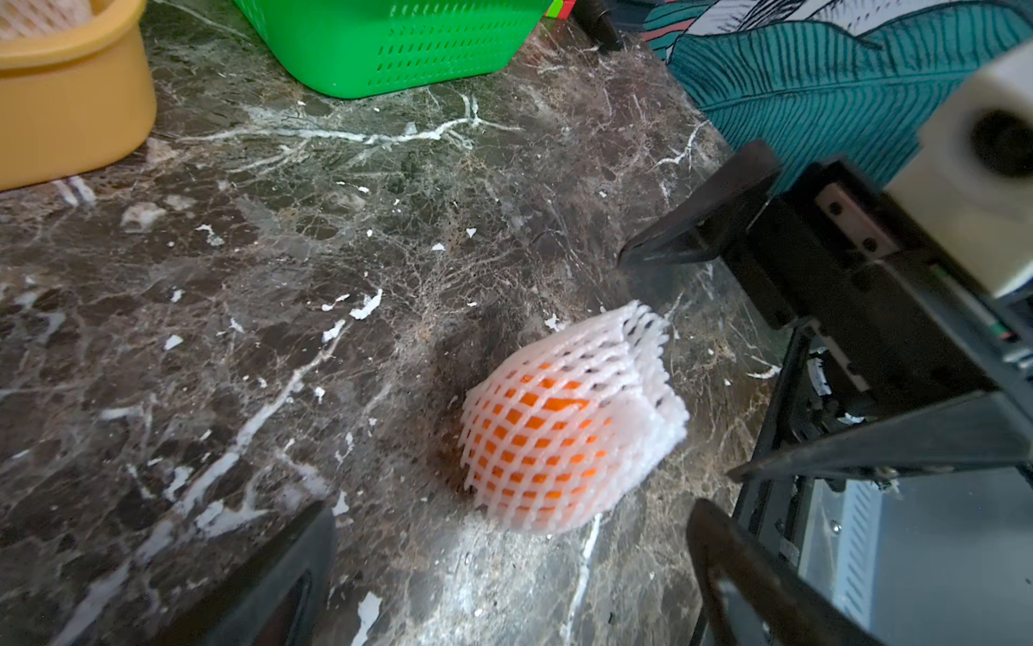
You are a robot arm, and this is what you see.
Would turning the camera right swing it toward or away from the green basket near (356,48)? away from
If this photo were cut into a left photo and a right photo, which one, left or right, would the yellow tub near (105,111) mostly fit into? left
